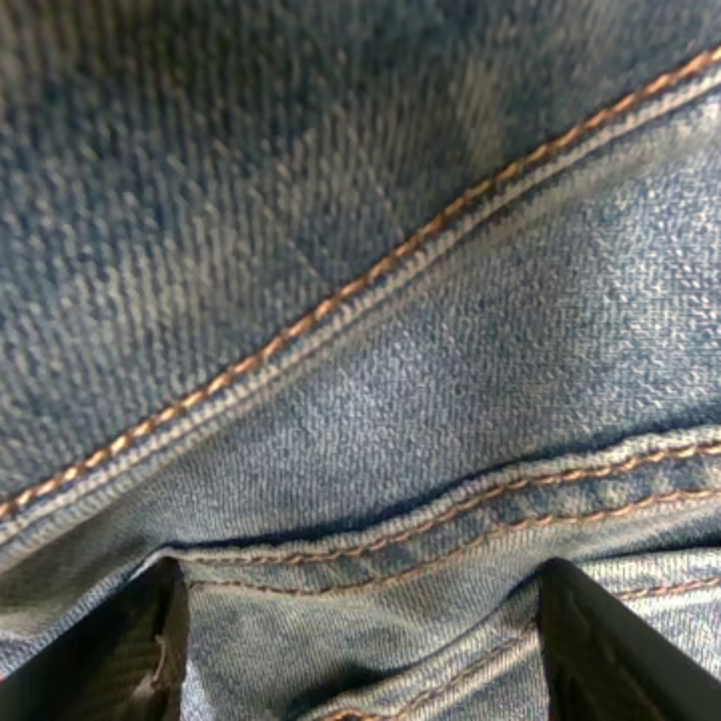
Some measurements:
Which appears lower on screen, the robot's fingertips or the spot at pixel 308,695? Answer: the spot at pixel 308,695
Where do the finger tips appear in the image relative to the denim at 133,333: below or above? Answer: below
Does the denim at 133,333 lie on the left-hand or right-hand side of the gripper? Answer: left
